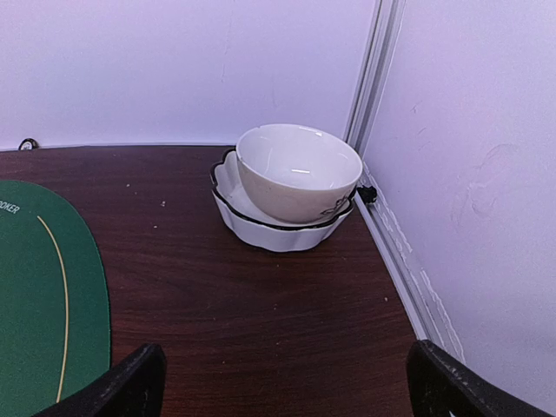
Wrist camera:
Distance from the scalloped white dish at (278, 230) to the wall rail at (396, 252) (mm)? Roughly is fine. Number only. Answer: 151
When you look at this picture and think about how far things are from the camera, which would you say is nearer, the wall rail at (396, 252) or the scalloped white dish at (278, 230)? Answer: scalloped white dish
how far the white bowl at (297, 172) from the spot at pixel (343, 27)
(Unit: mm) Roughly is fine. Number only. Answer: 220
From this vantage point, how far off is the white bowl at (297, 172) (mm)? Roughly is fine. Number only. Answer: 312
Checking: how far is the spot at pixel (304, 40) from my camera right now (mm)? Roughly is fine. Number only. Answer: 353
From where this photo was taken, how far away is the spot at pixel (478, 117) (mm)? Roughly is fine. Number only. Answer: 219
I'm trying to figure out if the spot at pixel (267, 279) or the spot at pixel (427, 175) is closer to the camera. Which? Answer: spot at pixel (267, 279)
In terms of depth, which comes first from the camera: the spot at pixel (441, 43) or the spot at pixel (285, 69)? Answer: spot at pixel (441, 43)
